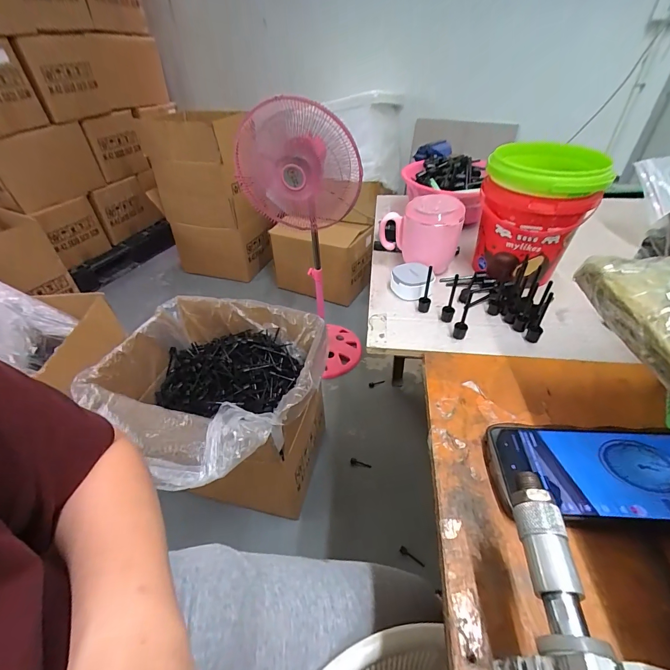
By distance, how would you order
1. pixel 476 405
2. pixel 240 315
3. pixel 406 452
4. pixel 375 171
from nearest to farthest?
pixel 476 405 → pixel 240 315 → pixel 406 452 → pixel 375 171

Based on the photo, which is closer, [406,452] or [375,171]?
[406,452]

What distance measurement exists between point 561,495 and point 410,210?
1.252 ft

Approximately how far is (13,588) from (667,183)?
0.834 metres

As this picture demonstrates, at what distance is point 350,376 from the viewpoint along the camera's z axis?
1.315 m

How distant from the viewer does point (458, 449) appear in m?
0.299

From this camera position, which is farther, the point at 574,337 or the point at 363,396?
the point at 363,396

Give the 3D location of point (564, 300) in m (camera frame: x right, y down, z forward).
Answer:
(0.298, -0.044, 0.451)

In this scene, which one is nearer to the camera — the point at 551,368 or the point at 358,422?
the point at 551,368

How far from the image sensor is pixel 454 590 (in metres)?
0.225

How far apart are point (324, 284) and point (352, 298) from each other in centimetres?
16.5

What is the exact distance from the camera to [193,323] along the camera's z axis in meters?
0.998

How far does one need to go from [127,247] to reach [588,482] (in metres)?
2.283

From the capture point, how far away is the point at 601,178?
0.380 m

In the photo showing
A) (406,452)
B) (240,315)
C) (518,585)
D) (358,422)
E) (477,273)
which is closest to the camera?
(518,585)

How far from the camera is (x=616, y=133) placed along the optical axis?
131.5 cm

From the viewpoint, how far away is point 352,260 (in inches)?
60.19

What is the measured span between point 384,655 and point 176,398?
0.697 meters

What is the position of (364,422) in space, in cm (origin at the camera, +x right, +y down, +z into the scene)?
(9.7, 28.9, 114.1)

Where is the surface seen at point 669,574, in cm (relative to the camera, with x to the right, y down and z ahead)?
(21.8, 15.6, 22.6)

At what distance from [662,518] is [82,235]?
2.249 meters

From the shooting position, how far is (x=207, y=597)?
12.96 inches

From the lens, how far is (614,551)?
9.32 inches
